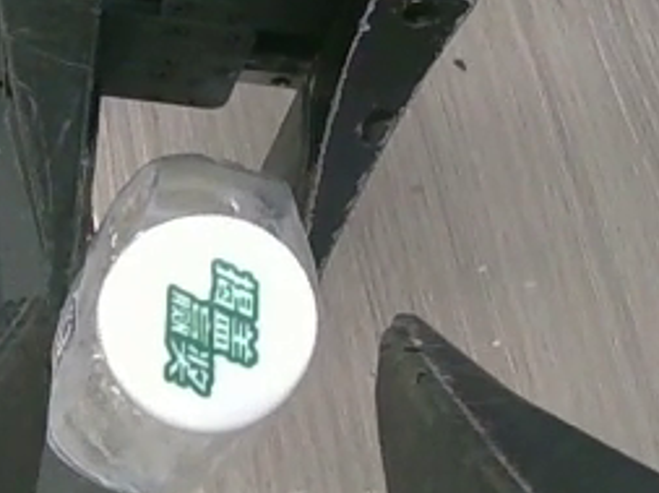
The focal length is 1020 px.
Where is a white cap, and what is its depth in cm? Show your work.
Location: (204, 303)
Edge pixels: (97, 323), (316, 323)
Span in pixels = 316 - 97 = 219 px
Actual span ≈ 2.9 cm
Depth = focal length × actual span / span in pixels = 1020 × 2.9 / 219 = 13.5 cm
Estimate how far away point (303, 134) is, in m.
0.245
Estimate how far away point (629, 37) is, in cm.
50.3
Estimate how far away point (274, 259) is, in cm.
13.5
